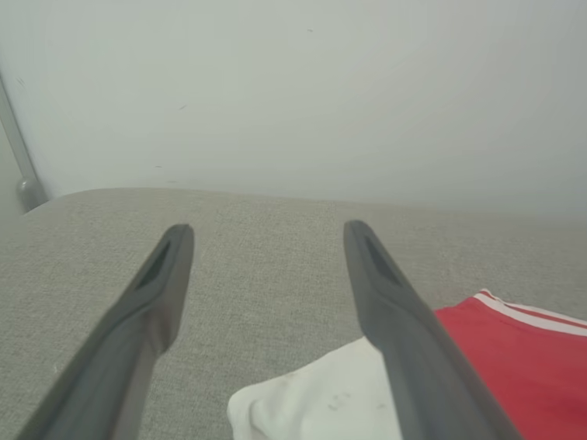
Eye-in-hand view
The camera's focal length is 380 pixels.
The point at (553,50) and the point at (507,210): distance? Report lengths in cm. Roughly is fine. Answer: 24 cm
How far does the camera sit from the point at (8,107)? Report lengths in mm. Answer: Approximately 651 mm.
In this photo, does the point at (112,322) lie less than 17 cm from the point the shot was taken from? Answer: yes
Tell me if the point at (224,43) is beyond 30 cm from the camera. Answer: yes
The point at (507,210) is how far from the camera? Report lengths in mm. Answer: I'd estimate 595 mm.
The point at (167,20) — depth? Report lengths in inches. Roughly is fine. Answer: Depth: 21 in.
